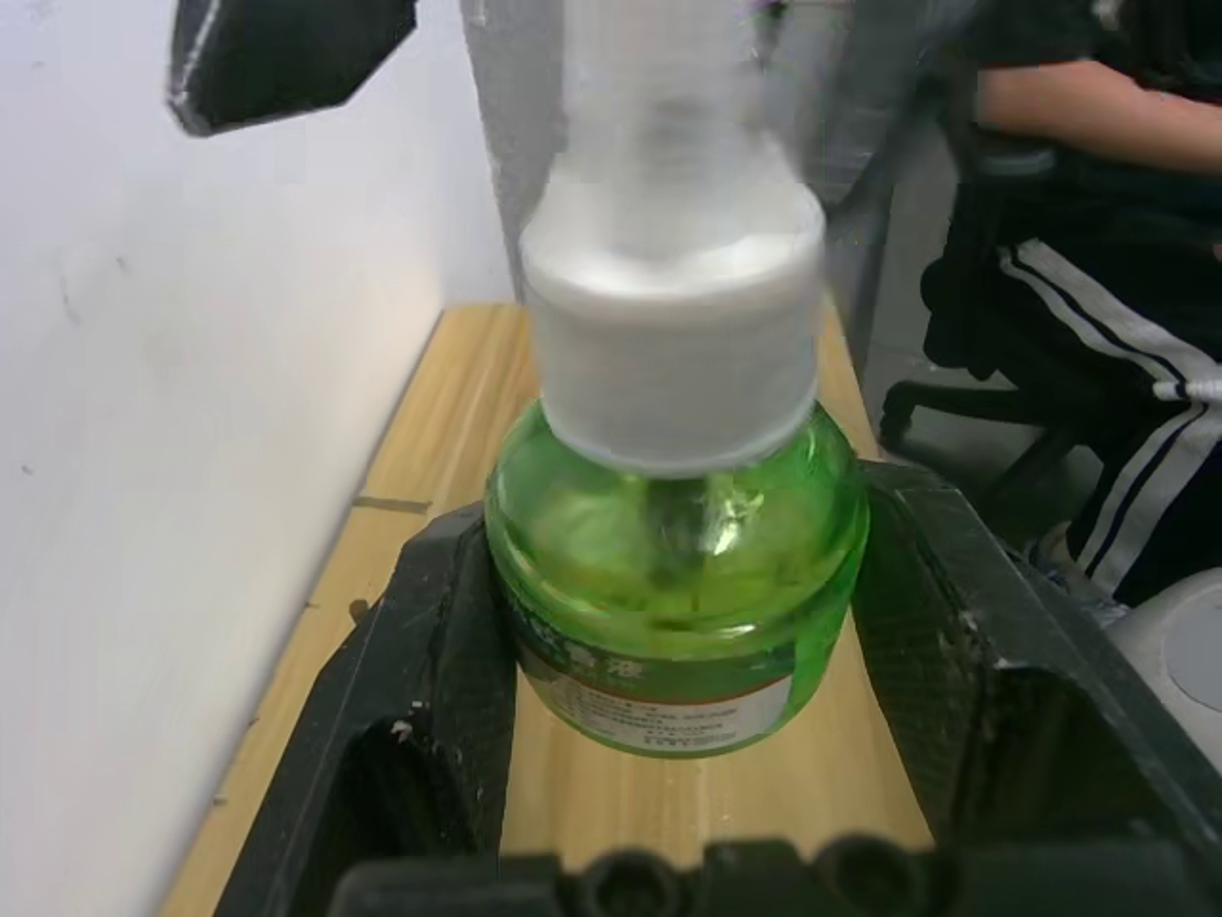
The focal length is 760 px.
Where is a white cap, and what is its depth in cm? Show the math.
Pixel: (673, 243)
Edges: (524, 238), (821, 238)
Apparent size = 821 - 524 = 297 px
True size: about 2.5 cm
Depth = focal length * true size / apparent size = 760 * 2.5 / 297 = 6.4 cm
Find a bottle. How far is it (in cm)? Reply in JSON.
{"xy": [676, 501], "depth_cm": 7.0}
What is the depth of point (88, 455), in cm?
24.8
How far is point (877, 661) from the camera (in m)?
0.083
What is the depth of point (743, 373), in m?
0.063
